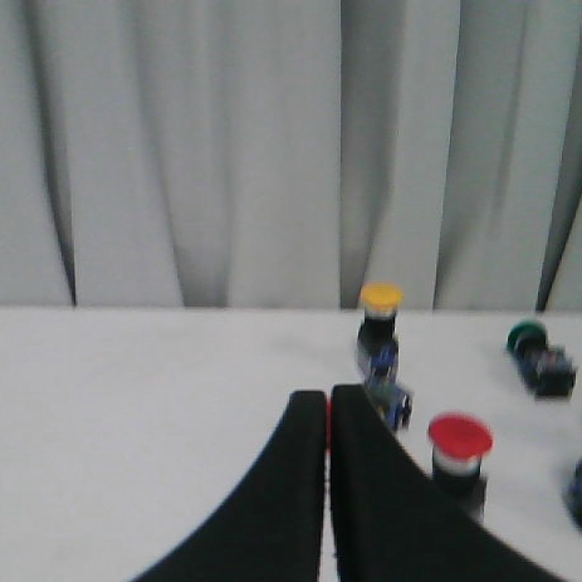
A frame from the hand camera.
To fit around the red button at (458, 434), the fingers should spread 3.6 cm.
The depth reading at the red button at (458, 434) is 35.9 cm.
